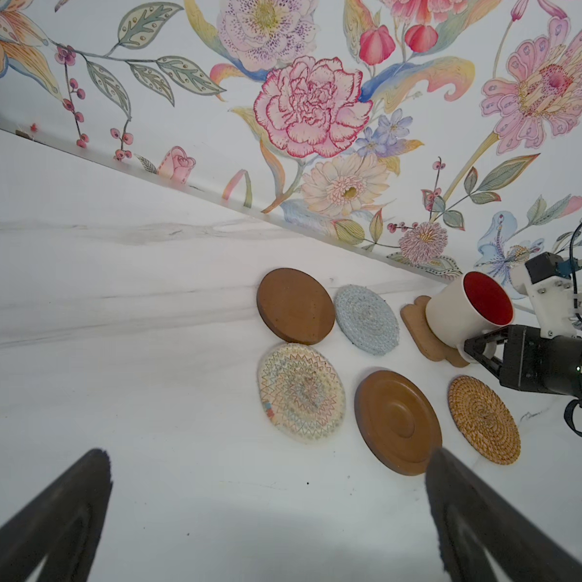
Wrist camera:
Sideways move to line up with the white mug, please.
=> right: 25.9 cm
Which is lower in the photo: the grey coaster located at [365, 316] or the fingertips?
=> the fingertips
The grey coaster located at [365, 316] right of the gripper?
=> yes
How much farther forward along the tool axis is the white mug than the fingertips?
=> 31.8 cm
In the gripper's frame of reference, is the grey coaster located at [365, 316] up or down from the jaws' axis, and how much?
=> down: 15.9 cm
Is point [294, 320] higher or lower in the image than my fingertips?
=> higher
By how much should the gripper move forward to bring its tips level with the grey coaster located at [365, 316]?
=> 32.9 cm
